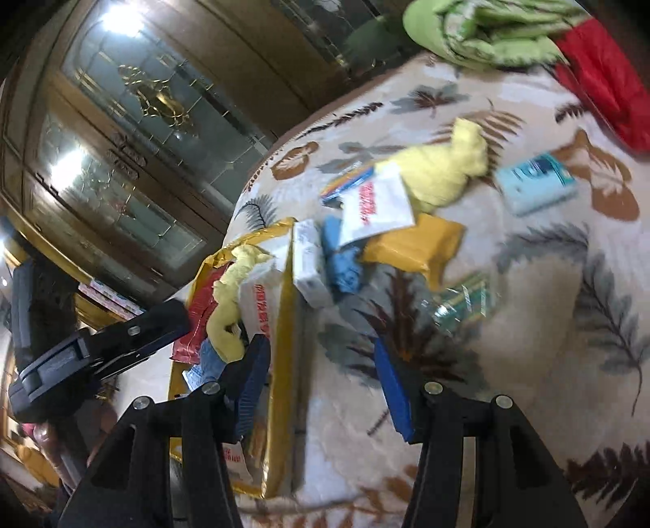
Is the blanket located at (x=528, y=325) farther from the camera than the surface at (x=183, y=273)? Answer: no
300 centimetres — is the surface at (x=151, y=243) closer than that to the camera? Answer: yes
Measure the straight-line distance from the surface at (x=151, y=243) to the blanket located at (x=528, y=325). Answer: Roughly 1933 millimetres in a straight line.
